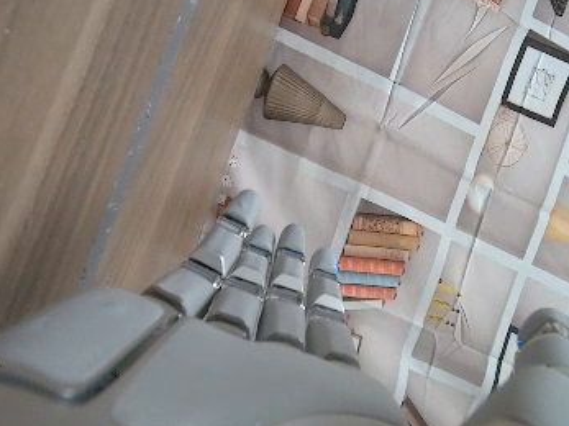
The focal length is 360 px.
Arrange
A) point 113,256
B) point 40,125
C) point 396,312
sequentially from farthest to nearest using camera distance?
point 396,312
point 113,256
point 40,125

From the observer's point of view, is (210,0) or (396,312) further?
(396,312)

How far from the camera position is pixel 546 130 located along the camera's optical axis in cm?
56.1

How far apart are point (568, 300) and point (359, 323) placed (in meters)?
0.348

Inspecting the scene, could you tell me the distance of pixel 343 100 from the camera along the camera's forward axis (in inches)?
22.00

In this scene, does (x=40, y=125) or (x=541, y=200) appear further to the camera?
(x=541, y=200)

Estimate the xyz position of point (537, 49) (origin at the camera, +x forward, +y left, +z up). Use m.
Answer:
(0.568, -0.398, 0.234)

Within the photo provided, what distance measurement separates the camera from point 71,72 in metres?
0.185

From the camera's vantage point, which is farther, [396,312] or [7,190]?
[396,312]

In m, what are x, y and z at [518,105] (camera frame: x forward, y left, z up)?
(0.562, -0.370, 0.154)

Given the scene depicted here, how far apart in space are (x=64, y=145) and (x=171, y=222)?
0.642ft

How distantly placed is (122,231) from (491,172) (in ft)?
1.727

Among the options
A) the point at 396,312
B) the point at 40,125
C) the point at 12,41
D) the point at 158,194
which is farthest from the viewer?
the point at 396,312

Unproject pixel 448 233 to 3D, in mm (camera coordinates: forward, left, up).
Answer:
(548, -257, -31)

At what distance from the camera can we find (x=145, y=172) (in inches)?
11.44

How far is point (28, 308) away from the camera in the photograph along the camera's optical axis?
20.5cm

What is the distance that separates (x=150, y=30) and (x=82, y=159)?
83 millimetres

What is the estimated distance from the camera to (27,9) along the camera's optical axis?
0.153 m

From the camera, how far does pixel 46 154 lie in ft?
0.608

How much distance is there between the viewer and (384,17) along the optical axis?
1.864ft

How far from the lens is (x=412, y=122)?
558 mm

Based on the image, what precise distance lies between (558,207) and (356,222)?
0.330m

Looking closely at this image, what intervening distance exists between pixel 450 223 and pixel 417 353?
195 mm
